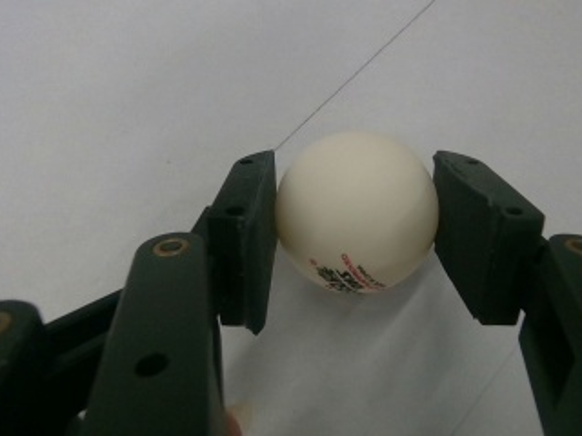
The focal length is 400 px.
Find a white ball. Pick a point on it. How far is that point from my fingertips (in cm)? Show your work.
Where the fingertips would meet: at (346, 200), depth ≈ 10.8 cm
White ball: at (357, 211), depth ≈ 8.2 cm
Ahead = object depth − fingertip depth = 8.2 − 10.8 = -2.6 cm
Right of the fingertips ≈ 0.1 cm
Down from the fingertips ≈ 0.3 cm
Straight-line distance = √(ahead² + right² + down²) = √((-2.6)² + 0.1² + 0.3²) = 2.6 cm
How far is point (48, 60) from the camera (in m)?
0.130
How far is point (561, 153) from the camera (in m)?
0.128
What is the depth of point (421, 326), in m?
0.111
